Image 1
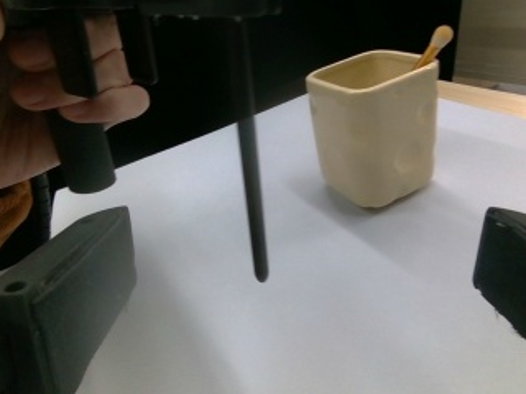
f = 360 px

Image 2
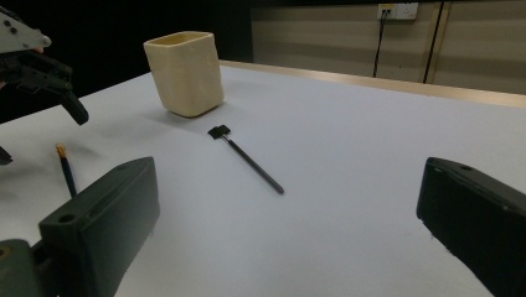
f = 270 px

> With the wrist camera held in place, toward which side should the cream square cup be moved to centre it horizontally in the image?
right
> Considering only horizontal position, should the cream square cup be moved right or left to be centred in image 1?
left
